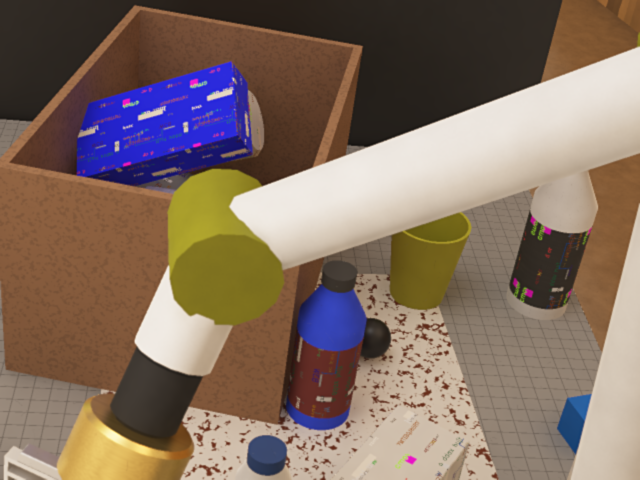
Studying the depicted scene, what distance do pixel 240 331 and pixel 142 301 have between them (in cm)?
8.9

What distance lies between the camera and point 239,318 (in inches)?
22.53

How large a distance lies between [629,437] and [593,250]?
2.537 meters

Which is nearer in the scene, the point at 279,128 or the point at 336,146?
the point at 336,146

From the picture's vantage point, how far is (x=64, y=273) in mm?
900

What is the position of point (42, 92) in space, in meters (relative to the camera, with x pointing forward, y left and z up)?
(1.358, 0.362, 0.192)

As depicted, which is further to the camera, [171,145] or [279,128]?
[279,128]

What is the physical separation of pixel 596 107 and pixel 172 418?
0.287m

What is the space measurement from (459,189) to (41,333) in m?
0.551

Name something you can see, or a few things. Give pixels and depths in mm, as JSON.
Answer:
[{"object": "cup", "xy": [426, 260], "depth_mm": 1082}, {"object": "ball", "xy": [375, 339], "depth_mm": 1025}]

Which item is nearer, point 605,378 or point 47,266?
point 605,378

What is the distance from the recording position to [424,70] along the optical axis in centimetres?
137.7

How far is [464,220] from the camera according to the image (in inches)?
43.87

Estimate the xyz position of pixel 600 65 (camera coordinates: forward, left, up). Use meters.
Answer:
(0.482, -0.130, 0.081)

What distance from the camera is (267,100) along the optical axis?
3.919 feet

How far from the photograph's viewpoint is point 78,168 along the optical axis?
100.9 cm

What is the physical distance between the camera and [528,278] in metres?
1.126

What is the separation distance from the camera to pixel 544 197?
1083 millimetres
